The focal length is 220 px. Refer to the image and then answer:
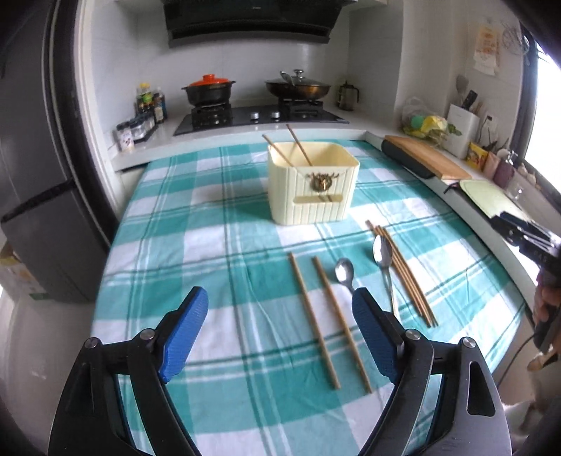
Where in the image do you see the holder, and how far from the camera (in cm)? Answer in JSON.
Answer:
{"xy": [312, 189], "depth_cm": 37.5}

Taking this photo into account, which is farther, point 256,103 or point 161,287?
point 256,103

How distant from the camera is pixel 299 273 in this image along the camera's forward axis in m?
0.338

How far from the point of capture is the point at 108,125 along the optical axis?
54.8cm

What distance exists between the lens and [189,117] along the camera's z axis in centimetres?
92.5

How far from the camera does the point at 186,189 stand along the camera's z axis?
1.718 feet

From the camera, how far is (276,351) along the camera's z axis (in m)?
0.247

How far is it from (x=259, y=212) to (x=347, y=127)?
62.4cm

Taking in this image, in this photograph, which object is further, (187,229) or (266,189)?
(266,189)

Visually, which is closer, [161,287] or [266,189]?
[161,287]

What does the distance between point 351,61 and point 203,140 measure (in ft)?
3.618

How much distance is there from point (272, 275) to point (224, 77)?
3.855 ft

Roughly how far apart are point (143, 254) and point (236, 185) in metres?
0.282

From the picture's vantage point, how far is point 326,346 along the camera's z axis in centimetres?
25.2

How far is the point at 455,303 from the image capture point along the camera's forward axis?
0.281 metres

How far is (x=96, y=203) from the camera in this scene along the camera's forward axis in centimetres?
60.9

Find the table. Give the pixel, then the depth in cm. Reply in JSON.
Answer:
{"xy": [210, 245], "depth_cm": 38.1}

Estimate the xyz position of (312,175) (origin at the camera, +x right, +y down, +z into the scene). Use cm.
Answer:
(5.6, -9.6, 35.4)

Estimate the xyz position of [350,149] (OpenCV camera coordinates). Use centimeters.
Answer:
(27.1, -31.4, 74.7)
